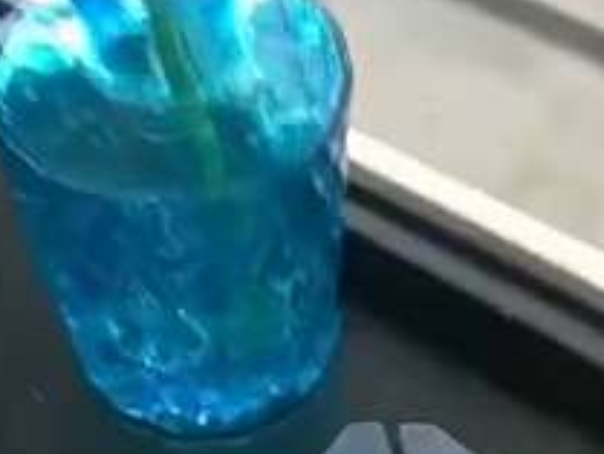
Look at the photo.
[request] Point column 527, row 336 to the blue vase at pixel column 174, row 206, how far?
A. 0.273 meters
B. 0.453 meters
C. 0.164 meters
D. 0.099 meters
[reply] D
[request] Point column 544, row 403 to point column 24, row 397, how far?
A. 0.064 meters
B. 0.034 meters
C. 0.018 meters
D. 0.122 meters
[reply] D
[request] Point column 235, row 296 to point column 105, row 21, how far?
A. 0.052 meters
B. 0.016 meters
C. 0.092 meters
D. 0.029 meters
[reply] A
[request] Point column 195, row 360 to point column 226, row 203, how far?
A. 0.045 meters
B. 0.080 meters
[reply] A
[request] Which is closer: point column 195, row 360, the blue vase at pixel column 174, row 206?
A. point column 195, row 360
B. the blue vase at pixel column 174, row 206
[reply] B
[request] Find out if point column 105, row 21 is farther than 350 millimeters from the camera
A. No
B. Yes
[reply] A
